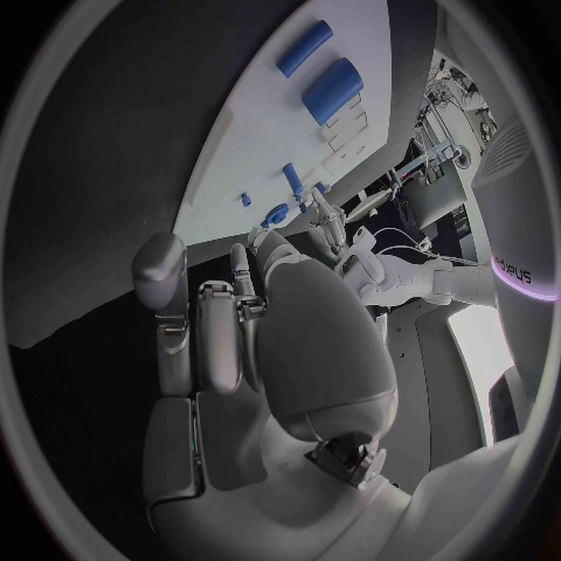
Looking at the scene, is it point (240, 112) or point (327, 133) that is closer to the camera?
point (240, 112)

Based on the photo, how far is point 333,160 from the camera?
263mm

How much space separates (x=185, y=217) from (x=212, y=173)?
8.5 cm

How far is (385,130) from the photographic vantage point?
226 mm

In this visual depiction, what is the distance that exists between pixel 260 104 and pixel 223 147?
0.156 ft

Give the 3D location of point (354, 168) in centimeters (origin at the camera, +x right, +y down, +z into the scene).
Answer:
(23.2, -26.5, 39.2)

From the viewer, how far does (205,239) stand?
0.941 feet

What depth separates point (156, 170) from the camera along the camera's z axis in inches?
4.51

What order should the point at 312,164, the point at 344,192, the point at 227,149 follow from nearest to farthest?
1. the point at 227,149
2. the point at 312,164
3. the point at 344,192

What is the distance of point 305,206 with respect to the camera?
16.29 inches

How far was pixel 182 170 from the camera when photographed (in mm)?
139

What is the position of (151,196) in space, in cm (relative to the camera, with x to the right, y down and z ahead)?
(-14.4, -7.6, 13.5)

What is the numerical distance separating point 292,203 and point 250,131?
0.916ft

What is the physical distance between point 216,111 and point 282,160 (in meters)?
0.11

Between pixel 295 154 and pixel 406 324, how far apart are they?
3.13m

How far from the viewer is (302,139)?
179 millimetres

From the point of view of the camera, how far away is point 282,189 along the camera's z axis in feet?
0.95

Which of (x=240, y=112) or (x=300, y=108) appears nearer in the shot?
(x=240, y=112)

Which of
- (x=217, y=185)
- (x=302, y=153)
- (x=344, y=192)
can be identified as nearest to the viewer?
(x=217, y=185)

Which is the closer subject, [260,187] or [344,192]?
[260,187]

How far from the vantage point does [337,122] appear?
0.521 ft

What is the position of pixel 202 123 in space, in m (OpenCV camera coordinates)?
(-0.069, -0.116, 0.108)

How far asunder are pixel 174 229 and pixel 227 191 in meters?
0.10
